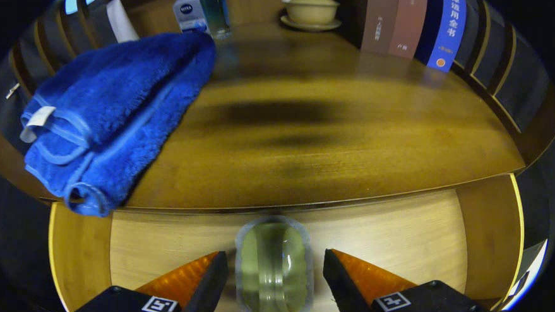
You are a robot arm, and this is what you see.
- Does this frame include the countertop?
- Yep.
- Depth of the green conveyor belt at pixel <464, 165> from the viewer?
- I can't tell, because I don't see any green conveyor belt.
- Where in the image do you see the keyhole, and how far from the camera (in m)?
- I can't tell, because I don't see any keyhole.
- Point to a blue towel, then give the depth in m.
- <115, 112>, 0.092m
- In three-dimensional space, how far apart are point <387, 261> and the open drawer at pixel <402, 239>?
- About 0.031m.
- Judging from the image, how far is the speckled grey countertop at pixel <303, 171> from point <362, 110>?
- I can't tell, because I don't see any speckled grey countertop.
